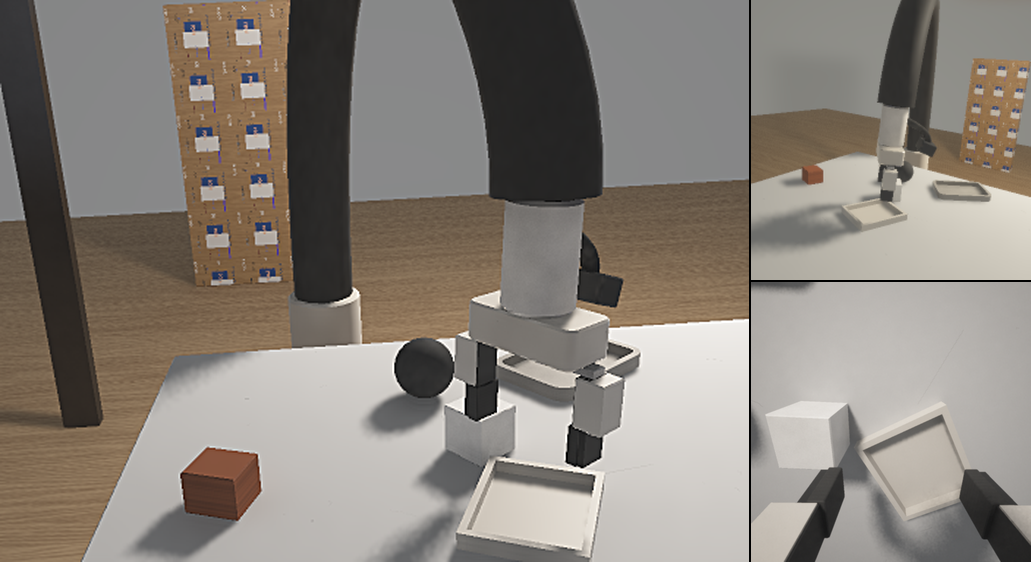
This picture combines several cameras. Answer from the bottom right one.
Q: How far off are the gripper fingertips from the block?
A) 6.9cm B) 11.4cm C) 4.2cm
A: A
